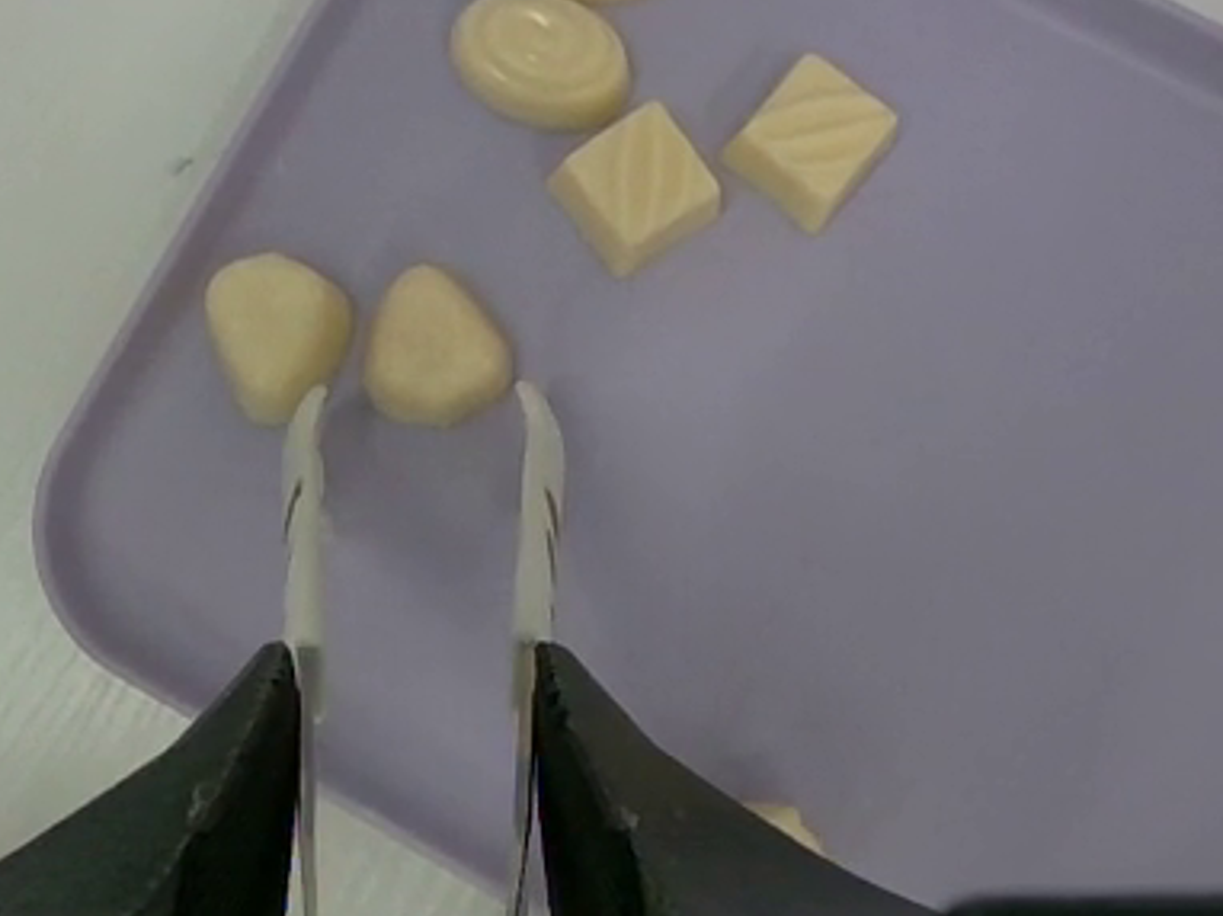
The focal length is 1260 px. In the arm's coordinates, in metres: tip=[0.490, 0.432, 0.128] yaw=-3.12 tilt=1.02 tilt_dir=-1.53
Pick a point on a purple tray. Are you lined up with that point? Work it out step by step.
Purple tray: at (1016, 533)
Going straight down, the gripper lands at: (437, 687)
Error right in the picture ~ 0.118 m
Error up in the picture ~ 0.029 m
Picture right, in the arm's axes = (cos(yaw), sin(yaw)) = (cos(-3.12), sin(-3.12)) = (-1.000, -0.022)
Picture up, in the arm's axes = (-sin(yaw), cos(yaw)) = (0.022, -1.000)
Move = error right * picture right + error up * picture up = 0.118 * (-1.000, -0.022) + 0.029 * (0.022, -1.000) = (-0.117, -0.032) m
Target = tip + move = (0.490, 0.432) + (-0.117, -0.032) = (0.373, 0.400) m
Length of the move = sqrt((-0.117)**2 + (-0.032)**2) = 0.121 m
Lined up (within 0.02 m)? 0.121 >= 0.02, so no
